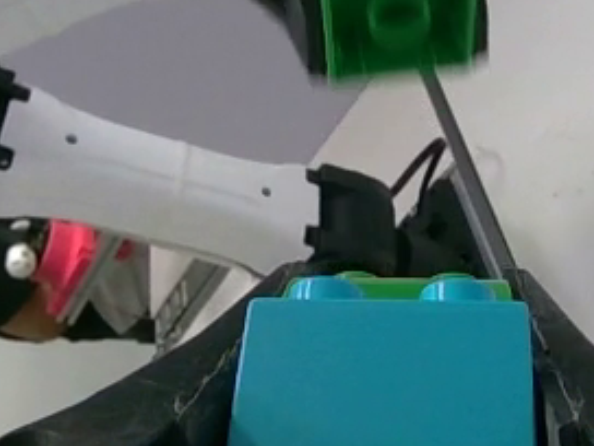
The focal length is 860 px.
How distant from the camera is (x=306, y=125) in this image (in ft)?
2.984

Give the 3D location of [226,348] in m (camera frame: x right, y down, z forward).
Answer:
(-0.008, 0.015, 0.106)

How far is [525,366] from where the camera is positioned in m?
0.094

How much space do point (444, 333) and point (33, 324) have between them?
153.9 cm

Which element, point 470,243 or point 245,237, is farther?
point 470,243

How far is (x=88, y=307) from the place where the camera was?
155.3cm

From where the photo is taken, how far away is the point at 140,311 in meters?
1.543

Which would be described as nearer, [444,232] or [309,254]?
[309,254]

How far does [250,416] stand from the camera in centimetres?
9.6

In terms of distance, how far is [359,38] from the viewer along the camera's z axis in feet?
0.584

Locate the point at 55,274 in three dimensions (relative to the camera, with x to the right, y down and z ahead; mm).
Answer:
(-387, 82, 1484)

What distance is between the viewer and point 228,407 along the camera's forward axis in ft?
0.314

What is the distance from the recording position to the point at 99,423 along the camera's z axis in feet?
0.278

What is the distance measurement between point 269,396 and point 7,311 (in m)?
1.506

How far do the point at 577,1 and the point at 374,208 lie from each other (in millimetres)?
233

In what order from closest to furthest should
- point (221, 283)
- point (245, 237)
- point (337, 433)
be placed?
point (337, 433) → point (245, 237) → point (221, 283)

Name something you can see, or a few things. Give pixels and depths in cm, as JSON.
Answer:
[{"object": "teal brick", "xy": [381, 409], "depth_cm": 9.0}]

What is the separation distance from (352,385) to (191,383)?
0.057 ft
